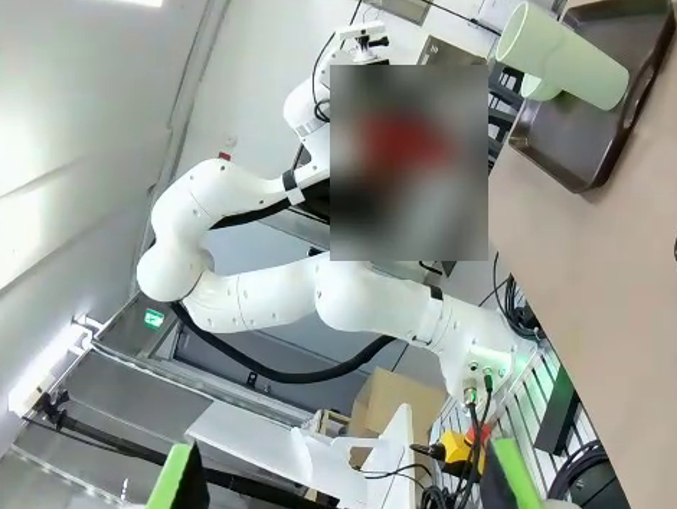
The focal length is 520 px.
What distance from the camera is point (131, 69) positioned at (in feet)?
10.35

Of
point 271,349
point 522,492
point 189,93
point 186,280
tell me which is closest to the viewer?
point 522,492

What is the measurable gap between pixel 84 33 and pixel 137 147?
1.46 m

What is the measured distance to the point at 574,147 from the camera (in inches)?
26.45

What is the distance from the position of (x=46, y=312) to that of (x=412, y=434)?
2.98 m

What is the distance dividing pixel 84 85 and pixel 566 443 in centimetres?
291.4

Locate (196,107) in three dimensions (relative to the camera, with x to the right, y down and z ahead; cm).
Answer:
(-129.8, -136.9, 458.8)

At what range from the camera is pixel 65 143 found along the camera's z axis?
2.67 metres

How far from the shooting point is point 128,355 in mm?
4102

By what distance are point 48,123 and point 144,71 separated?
112.8 centimetres

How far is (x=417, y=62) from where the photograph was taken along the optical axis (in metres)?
4.16

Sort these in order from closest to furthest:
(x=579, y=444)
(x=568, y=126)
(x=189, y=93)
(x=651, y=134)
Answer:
(x=651, y=134), (x=579, y=444), (x=568, y=126), (x=189, y=93)

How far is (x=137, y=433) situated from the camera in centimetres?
337.1

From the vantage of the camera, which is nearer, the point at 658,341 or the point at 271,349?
the point at 658,341

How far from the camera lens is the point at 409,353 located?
4.33 meters

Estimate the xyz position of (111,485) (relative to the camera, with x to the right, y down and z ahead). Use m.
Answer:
(-1.453, 1.443, 2.884)

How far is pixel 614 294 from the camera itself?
469 mm

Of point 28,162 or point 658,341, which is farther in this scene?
point 28,162

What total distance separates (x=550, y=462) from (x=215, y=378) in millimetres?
4593

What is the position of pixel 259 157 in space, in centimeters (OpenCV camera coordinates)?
(-71.0, -88.4, 467.8)

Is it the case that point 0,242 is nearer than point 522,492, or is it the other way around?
point 522,492

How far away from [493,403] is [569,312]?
1.372ft

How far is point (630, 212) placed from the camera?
1.611 feet
